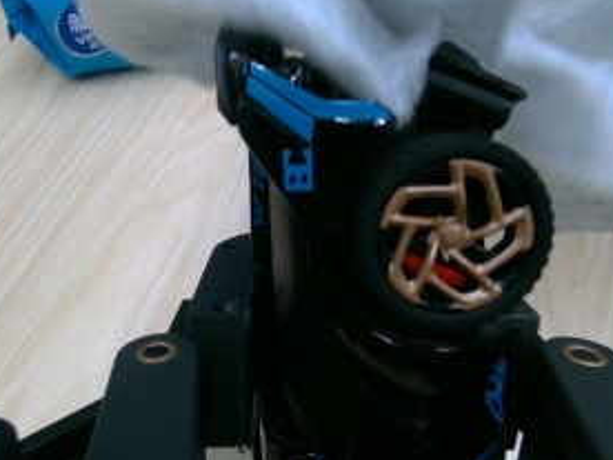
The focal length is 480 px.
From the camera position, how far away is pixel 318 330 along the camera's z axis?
0.072m

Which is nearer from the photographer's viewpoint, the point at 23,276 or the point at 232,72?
the point at 232,72

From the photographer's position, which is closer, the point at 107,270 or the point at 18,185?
the point at 107,270

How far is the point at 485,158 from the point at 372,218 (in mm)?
17

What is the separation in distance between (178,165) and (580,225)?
182 millimetres

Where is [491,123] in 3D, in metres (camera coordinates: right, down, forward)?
(0.025, -0.015, 0.067)

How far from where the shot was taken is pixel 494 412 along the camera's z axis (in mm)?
70

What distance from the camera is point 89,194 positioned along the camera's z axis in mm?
228

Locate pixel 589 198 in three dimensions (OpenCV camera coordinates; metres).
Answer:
(0.056, -0.006, 0.096)

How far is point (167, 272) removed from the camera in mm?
201

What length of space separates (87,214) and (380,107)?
0.193m

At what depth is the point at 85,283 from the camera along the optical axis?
7.91 inches

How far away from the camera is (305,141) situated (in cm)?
6.3

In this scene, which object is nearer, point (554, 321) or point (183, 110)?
point (554, 321)

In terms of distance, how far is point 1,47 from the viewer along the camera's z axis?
0.298 m

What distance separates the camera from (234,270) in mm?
89

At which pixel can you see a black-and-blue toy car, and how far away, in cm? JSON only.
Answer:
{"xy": [383, 196], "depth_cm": 6.1}
